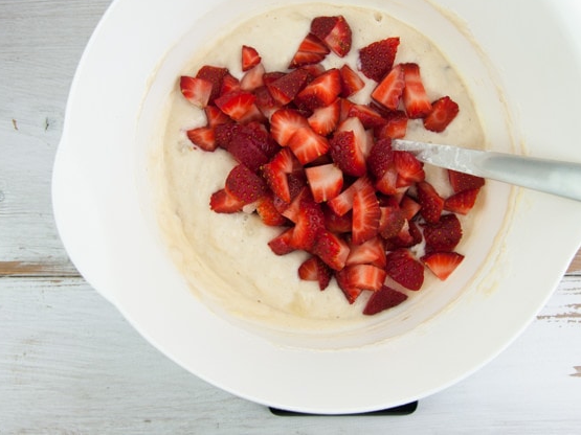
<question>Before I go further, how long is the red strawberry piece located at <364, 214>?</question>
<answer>31 millimetres</answer>
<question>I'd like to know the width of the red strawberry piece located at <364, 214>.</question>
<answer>15 millimetres</answer>
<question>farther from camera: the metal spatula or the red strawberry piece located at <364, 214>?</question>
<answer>The red strawberry piece</answer>
